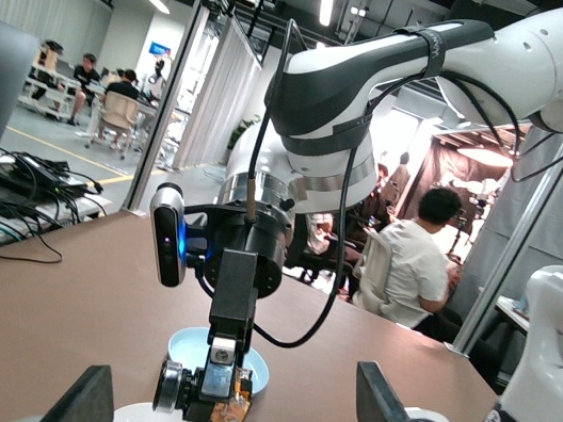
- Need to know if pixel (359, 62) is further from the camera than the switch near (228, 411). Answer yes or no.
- Yes
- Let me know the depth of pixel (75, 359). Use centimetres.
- 59.6 cm
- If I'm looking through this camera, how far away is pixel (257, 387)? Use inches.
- 27.6 in
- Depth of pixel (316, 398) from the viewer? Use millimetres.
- 773 mm
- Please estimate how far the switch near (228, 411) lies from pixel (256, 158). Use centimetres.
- 25.3 cm
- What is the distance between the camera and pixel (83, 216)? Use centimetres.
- 123.0 cm
